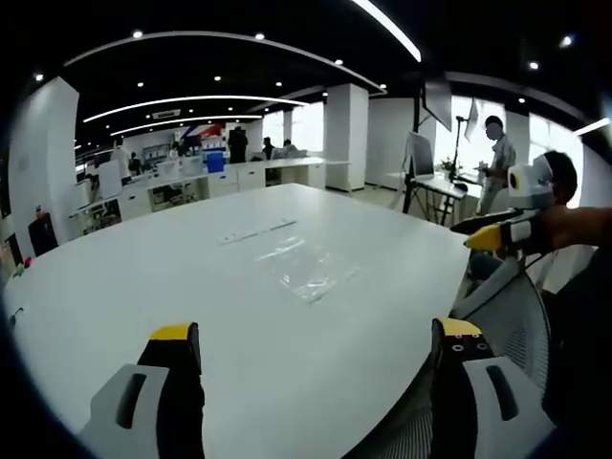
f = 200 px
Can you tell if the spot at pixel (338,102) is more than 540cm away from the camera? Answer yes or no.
no
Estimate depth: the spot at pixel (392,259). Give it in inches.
Estimated at 20.2in.
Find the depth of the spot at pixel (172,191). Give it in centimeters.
It's about 336.0cm away.
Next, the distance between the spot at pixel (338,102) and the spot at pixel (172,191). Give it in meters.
That's roughly 4.139m.
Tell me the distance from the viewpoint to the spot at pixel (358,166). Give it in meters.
Somewhere near 4.574m.
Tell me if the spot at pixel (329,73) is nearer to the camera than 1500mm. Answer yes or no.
no
